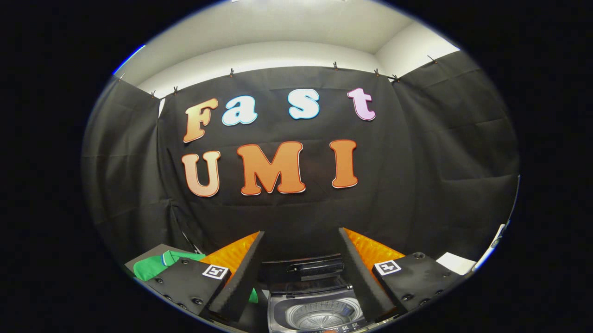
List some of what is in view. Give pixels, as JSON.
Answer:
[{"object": "open washing machine", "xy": [319, 310]}]

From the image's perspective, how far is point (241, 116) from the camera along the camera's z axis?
0.85 metres

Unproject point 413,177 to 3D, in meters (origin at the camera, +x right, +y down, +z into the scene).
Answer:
(0.867, 0.079, 0.910)

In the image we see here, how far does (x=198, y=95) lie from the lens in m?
0.82

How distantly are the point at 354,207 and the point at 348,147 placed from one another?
0.44 m

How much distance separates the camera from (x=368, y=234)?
877mm

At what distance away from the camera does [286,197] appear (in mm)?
843

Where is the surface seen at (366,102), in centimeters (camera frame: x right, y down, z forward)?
(49.7, -57.6, 94.0)

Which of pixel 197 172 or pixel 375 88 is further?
pixel 375 88

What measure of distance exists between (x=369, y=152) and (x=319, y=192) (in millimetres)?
451

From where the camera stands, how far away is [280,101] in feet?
2.89

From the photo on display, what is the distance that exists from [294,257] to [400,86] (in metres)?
1.86

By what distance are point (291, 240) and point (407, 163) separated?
103.2 cm

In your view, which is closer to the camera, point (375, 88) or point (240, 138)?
point (240, 138)

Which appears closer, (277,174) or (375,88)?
(277,174)

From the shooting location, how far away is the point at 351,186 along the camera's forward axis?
34.99 inches

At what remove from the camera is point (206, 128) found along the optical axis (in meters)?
0.82

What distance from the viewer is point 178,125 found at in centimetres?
78.7
